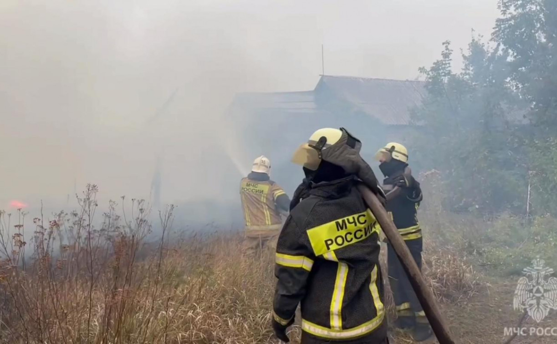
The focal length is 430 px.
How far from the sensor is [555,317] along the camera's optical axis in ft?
13.9

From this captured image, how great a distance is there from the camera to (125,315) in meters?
2.89

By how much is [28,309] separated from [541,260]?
589cm

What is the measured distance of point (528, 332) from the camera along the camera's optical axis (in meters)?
4.01

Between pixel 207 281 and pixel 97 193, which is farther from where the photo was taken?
pixel 97 193

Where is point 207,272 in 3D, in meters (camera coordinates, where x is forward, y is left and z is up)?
(4.23, 0.69, -0.99)

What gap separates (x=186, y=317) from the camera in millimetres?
3240

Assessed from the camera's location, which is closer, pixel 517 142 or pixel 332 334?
pixel 332 334

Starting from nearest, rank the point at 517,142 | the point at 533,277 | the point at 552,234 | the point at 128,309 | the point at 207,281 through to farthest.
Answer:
the point at 128,309 → the point at 207,281 → the point at 533,277 → the point at 552,234 → the point at 517,142

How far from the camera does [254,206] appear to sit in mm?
5578

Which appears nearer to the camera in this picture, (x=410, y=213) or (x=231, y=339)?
(x=231, y=339)

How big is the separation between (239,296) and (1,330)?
1814 millimetres

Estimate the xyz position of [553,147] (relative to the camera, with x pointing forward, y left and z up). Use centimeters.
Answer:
(752, -478, 43)

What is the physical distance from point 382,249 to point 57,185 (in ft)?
26.1

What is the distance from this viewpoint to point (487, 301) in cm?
483

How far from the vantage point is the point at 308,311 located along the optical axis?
2.10 meters

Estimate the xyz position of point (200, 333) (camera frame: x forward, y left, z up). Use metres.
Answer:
(3.16, 0.57, -1.18)

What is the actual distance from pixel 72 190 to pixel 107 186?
894mm

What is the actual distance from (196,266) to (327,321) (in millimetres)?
2723

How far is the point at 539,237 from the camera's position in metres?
6.54

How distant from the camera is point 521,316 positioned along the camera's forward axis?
14.3 feet

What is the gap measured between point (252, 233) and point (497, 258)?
11.2 feet

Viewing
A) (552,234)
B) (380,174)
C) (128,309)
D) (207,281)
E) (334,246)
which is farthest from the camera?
(380,174)
